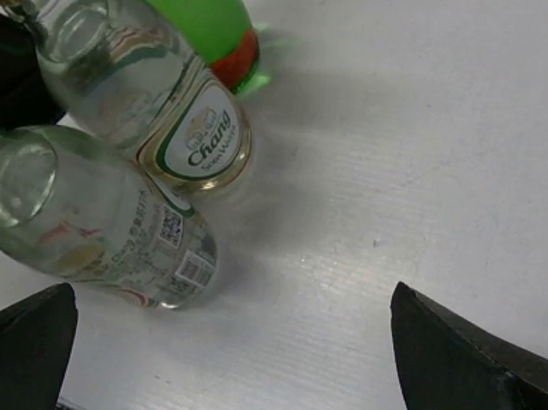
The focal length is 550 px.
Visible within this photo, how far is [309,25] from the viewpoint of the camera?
35.1cm

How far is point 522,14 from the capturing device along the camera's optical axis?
299 millimetres

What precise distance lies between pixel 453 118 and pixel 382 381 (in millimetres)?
139

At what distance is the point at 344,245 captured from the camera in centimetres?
28.9

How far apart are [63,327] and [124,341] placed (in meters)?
0.191

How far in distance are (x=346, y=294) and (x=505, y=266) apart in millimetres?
75

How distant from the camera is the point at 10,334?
10.8 cm

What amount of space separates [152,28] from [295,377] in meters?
0.177

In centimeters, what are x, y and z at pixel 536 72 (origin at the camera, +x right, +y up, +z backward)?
(13.1, 6.6, -28.5)

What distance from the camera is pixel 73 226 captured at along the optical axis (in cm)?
21.0

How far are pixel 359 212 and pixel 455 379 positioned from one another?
193 mm

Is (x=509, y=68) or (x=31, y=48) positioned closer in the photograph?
(x=31, y=48)

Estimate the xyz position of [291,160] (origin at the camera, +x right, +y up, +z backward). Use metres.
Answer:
(0.010, 0.025, -0.320)

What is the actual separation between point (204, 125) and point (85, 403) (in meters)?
0.178

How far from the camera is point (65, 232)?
209 mm

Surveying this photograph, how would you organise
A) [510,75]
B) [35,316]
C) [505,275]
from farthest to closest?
[510,75]
[505,275]
[35,316]

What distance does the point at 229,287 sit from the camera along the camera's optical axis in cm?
30.6

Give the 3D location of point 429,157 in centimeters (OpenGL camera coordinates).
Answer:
(8.0, 2.4, -29.0)

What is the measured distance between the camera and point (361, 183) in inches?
11.76

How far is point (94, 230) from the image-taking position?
0.714ft

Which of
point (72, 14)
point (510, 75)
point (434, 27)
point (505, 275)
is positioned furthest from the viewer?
point (434, 27)

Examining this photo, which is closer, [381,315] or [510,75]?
[381,315]

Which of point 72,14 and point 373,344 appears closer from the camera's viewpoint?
point 72,14
